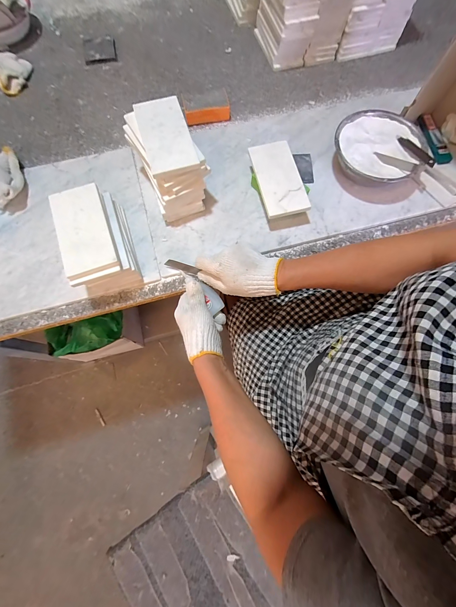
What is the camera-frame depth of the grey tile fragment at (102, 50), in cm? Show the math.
Edge pixels: (83, 52), (116, 48)
Real size parallel to the image plane ≈ 8.0 cm
Apparent size = √((116 - 83)² + (52 - 48)²) = 33 px
Focal length ≈ 250 px
Depth = focal length · real size / apparent size = 250 · 8.0 / 33 = 60.6 cm
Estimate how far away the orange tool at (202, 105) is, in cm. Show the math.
Edge pixels: (184, 112), (229, 104)
Real size parallel to the image plane ≈ 9.8 cm
Apparent size = √((229 - 184)² + (112 - 104)²) = 46 px
Depth = focal length · real size / apparent size = 250 · 9.8 / 46 = 53.3 cm
